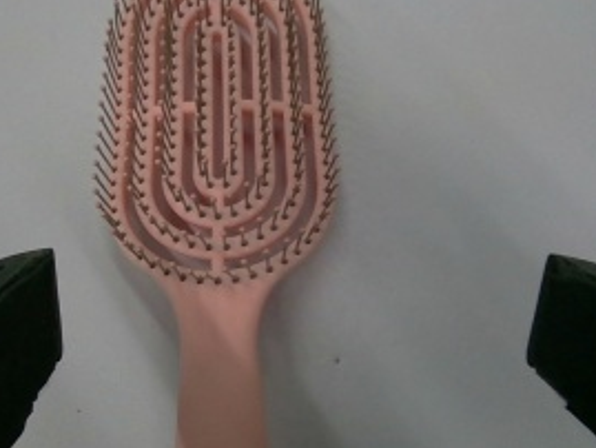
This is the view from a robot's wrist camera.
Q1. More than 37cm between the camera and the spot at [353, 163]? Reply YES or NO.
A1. NO

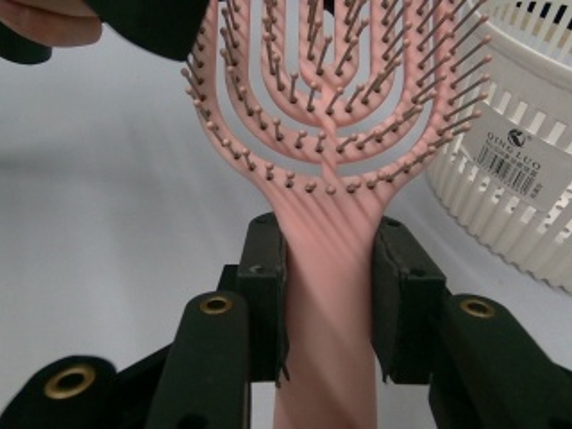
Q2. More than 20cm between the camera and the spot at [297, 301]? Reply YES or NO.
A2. NO

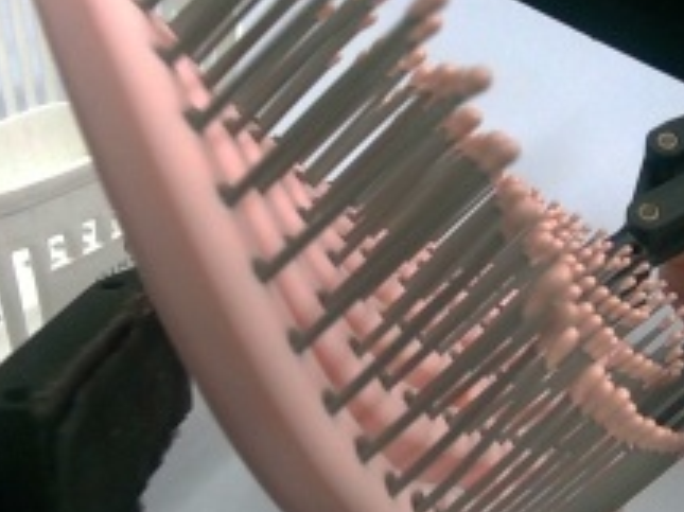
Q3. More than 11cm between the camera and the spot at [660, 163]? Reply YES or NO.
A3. YES

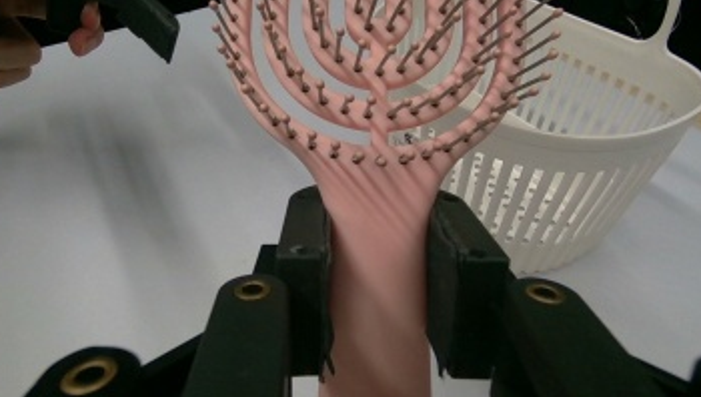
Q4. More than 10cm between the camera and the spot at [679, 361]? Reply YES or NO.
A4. YES

